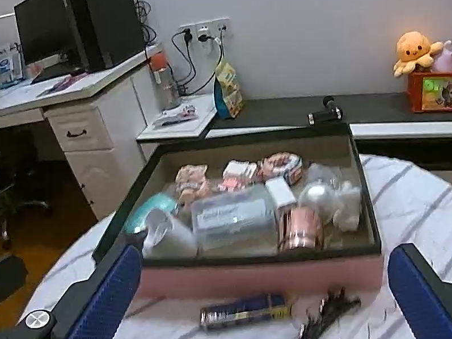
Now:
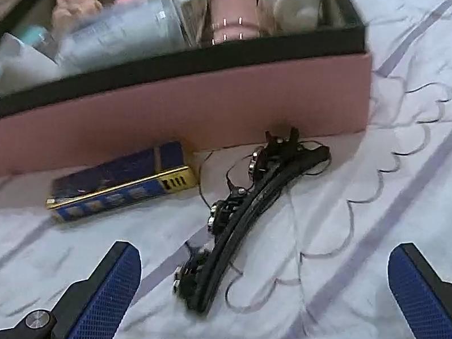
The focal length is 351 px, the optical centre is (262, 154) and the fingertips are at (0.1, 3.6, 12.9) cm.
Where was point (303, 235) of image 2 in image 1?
out of view
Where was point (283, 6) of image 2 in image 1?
[338, 216]
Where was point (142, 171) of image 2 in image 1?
[260, 307]
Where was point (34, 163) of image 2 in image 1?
[178, 294]
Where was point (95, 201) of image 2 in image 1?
[230, 321]
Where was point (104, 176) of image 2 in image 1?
[237, 309]
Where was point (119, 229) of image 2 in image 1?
[246, 336]
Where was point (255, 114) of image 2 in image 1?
[323, 282]
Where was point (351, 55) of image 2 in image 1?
[373, 254]
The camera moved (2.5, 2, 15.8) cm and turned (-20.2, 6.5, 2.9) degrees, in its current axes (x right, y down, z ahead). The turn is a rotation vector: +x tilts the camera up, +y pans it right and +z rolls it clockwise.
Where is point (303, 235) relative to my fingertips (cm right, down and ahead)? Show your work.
Match in image 1: out of view, so can't triangulate
Estimated depth ≈ 14.0 cm
Right of the camera = (x − centre x) × depth ÷ focal length = (303 − 262) × 14.0 ÷ 351 = 1.6 cm
Down from the camera = (y − centre y) × depth ÷ focal length = (235 − 154) × 14.0 ÷ 351 = 3.2 cm
Offset = (right, down, depth) − fingertips = (1.6, 3.2, 14.0) − (0.1, 3.6, 12.9) = (1.5, -0.4, 1.1) cm
Would closing now pinch that exact spot? maybe
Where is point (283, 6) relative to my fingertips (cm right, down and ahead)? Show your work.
Match in image 1: (338, 216)
Lens distortion: too large to triangulate
Estimated depth ≈ 19.4 cm
Right of the camera ≈ 1.3 cm
Down from the camera ≈ -8.7 cm
Offset = (right, down, depth) − fingertips = (1.3, -8.7, 19.4) − (0.1, 3.6, 12.9) = (1.2, -12.3, 6.5) cm
Would closing now pinch that exact spot? no
